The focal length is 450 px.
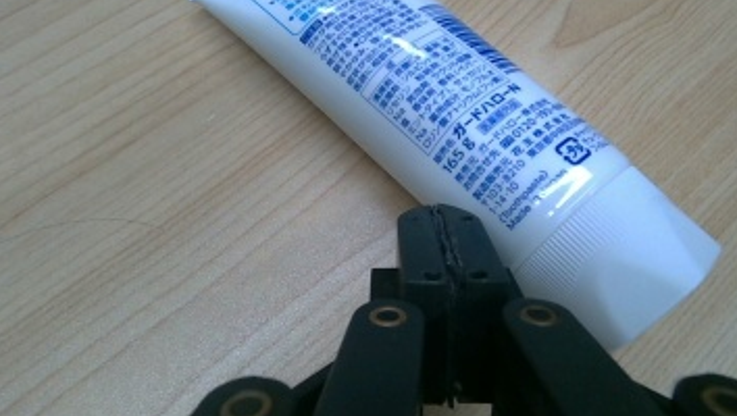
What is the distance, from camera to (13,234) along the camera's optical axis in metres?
0.124

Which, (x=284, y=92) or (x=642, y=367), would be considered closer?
(x=642, y=367)

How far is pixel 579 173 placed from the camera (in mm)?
94

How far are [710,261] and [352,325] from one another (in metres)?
0.081

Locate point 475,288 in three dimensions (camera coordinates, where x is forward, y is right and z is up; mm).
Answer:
(74, 18, -13)

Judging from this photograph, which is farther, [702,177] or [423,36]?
[702,177]

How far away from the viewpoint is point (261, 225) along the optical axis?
0.125 meters

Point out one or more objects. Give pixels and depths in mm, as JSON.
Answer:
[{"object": "tube", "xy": [436, 102], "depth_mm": 104}]

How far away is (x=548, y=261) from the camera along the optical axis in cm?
9.6

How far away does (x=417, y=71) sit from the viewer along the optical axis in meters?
0.107

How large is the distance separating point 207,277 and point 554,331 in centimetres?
8.8

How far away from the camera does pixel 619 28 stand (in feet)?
0.499

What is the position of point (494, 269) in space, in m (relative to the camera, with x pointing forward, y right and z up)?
(0.076, 0.022, -0.011)

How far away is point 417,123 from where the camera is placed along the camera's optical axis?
4.17 inches

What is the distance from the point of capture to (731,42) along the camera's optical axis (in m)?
0.151

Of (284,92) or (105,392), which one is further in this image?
(284,92)

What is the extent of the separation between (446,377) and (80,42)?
0.488 ft

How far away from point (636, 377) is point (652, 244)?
4.2 centimetres
